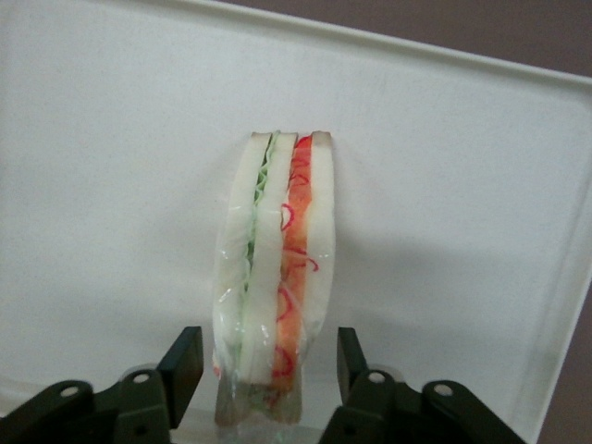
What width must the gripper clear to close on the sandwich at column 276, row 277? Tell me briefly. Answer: roughly 5.0 centimetres
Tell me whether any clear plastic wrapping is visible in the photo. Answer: Yes, there is.
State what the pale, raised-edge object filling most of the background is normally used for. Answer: It is a tray, normally used for holding or carrying things.
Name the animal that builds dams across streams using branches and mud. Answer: The beaver.
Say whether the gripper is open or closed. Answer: The gripper is open, with a wide gap between its two black fingers.
